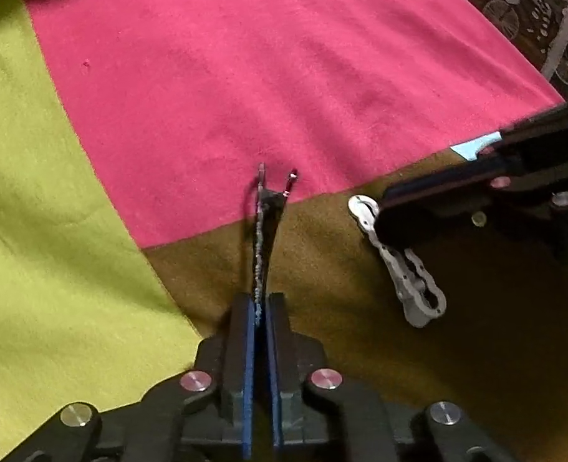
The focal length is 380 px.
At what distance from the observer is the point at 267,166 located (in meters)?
0.133

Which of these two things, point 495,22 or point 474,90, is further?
point 495,22

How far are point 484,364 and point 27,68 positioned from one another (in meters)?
0.193

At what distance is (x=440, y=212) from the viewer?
0.330 ft

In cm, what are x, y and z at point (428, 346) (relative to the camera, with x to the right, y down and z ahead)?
(5.0, 4.0, 12.2)

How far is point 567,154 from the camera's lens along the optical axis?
11.0cm

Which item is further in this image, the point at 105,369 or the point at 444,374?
the point at 444,374

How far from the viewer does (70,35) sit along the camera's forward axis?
0.109m

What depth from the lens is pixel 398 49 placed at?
0.582ft

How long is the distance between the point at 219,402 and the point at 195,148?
8.4 centimetres

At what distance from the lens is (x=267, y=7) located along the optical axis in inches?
5.92

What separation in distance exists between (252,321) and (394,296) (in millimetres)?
52

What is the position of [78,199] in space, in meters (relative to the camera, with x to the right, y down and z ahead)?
(-0.063, -0.009, 0.106)

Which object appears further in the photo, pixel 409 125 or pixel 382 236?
pixel 409 125

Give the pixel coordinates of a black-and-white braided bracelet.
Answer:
[260, 245]

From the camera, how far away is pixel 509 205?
87 mm

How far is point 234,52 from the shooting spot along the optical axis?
0.455ft

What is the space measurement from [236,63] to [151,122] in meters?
0.043
